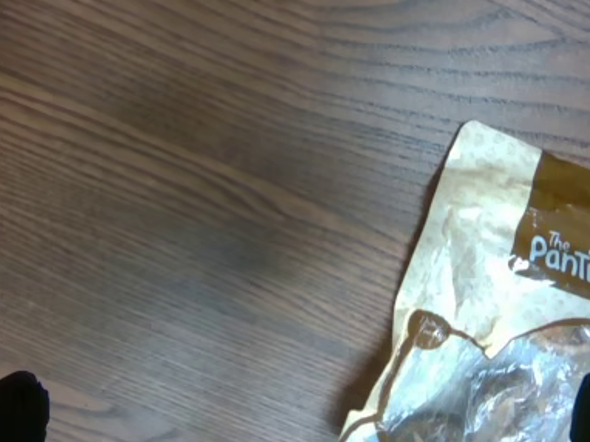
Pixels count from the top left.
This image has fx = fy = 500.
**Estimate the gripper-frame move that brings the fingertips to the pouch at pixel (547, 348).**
12.7 cm to the right, 9.8 cm down, 13.2 cm forward

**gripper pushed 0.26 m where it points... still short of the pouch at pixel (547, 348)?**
no

